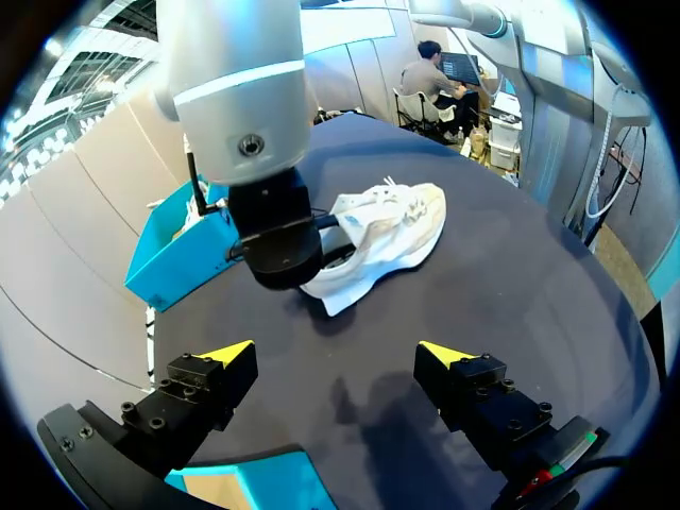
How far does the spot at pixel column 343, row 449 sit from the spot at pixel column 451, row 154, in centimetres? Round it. Roughly 70cm
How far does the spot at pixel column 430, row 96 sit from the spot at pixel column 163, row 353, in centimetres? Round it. Roughly 245cm
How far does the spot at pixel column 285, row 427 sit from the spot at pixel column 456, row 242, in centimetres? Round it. Roughly 41cm
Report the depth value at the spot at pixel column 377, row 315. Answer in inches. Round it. Roughly 13in
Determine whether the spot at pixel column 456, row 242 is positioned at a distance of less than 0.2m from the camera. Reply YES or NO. NO
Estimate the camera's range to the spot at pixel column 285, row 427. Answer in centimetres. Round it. Roughly 25cm
